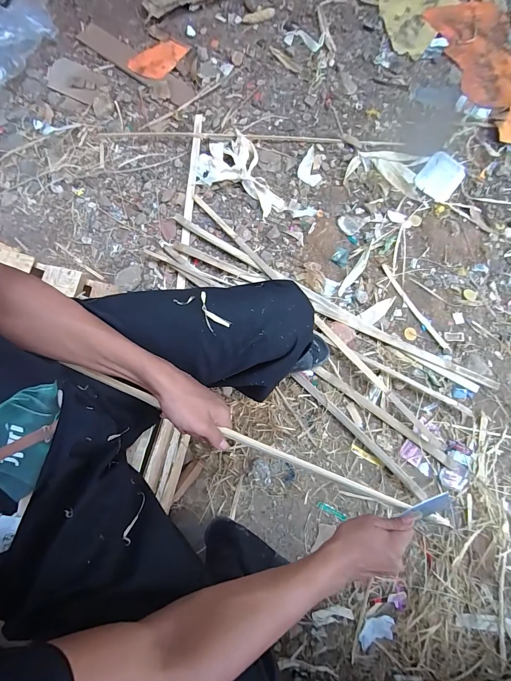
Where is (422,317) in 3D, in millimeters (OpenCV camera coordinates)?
(484, -62, 929)

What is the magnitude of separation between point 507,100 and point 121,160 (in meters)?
1.276

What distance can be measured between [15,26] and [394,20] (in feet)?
4.289

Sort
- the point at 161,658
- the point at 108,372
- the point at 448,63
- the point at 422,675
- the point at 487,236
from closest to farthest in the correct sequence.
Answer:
the point at 161,658 < the point at 108,372 < the point at 422,675 < the point at 487,236 < the point at 448,63

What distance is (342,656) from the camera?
67.1 centimetres

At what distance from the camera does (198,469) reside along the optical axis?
2.548ft

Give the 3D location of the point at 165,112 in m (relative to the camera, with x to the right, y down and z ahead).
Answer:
(-0.307, -0.768, 1.114)

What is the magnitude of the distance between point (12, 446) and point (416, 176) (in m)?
1.218

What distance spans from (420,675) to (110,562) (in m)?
0.785

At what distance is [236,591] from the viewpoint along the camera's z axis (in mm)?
313

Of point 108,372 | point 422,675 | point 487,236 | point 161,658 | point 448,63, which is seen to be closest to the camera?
point 161,658

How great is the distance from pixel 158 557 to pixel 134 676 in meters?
0.140

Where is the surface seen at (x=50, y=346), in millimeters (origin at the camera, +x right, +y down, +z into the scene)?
(-229, 8, 350)

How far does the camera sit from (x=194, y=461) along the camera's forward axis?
78.5 centimetres

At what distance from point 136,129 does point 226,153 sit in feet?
1.028

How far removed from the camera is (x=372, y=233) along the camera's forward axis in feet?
3.261

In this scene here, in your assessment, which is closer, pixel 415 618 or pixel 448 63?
pixel 415 618

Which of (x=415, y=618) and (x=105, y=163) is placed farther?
(x=105, y=163)

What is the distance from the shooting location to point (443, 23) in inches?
47.21

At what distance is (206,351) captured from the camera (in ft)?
1.247

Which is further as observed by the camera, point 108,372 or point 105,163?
point 105,163

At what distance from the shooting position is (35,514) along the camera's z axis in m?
0.327

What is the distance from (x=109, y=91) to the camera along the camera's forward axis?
3.635 feet
